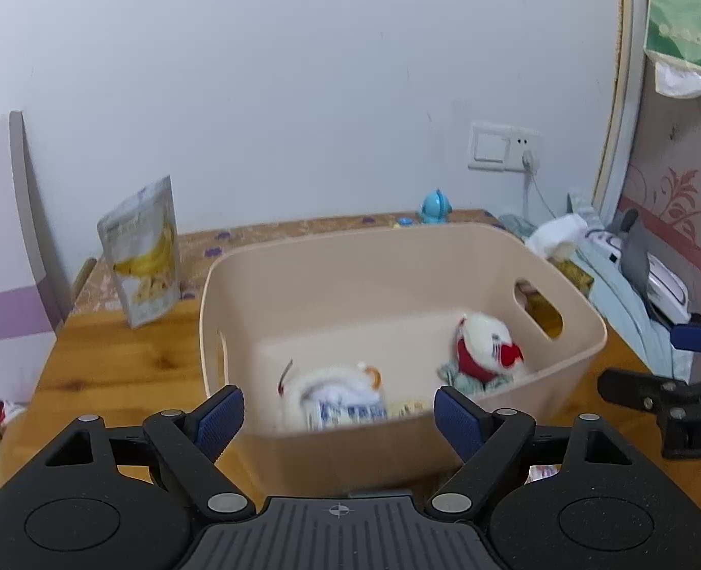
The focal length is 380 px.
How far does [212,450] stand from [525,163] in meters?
0.76

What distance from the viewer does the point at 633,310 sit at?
461 millimetres

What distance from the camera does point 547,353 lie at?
12.45 inches

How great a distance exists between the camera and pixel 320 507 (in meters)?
0.06

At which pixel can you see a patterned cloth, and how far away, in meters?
(250,232), 0.608 meters

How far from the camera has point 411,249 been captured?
14.84 inches

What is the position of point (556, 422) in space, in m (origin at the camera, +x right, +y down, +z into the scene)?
(0.199, 0.129, 0.309)

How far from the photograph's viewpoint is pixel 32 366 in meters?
0.51

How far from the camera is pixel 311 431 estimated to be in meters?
0.18

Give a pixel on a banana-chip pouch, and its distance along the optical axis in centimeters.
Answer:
(146,253), 38.5 centimeters

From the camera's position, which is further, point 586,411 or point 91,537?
point 586,411

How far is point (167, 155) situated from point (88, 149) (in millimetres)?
141

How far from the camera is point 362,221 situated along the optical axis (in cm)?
65.2

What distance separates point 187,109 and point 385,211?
0.38 meters

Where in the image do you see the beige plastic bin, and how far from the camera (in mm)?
[393, 258], 377 mm

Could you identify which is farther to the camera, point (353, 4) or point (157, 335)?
point (353, 4)

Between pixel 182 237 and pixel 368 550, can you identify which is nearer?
pixel 368 550

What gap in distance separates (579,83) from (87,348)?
971mm

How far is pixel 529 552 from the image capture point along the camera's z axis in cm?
4.3

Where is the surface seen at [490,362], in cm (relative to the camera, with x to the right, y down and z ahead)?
(12.0, 6.4, 30.4)
